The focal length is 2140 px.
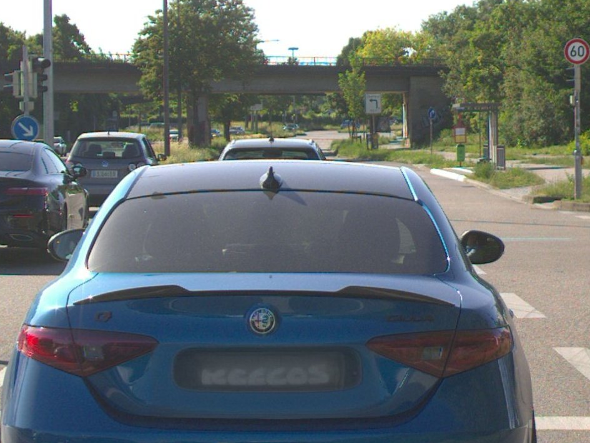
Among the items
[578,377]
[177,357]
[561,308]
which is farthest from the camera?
[561,308]

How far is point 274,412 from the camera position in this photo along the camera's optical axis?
6459 millimetres

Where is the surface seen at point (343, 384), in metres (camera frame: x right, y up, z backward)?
(0.15, -0.49, -6.55)

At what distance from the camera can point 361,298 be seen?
21.6 ft

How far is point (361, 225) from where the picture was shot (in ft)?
23.6

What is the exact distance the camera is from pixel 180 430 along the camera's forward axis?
6.49 metres

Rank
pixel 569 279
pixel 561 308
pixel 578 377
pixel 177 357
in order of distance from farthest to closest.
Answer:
1. pixel 569 279
2. pixel 561 308
3. pixel 578 377
4. pixel 177 357

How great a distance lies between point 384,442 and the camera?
256 inches

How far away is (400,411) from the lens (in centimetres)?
650

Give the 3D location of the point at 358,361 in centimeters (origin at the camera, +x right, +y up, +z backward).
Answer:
(19, -42, -646)

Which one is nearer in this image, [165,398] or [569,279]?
[165,398]

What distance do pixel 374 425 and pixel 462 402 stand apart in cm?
28

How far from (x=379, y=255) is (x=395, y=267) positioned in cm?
33

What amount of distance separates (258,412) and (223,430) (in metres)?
0.20

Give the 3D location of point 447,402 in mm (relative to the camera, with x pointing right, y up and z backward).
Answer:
(463, -548, -6522)

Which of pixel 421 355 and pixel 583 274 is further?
pixel 583 274

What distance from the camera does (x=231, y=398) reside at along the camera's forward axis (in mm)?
6571

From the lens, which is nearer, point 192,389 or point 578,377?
point 192,389

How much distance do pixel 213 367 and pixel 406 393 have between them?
592 millimetres

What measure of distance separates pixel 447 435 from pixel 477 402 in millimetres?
147

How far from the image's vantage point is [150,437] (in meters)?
6.48

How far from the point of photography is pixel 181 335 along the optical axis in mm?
6478

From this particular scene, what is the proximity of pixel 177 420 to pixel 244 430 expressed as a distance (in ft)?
0.67
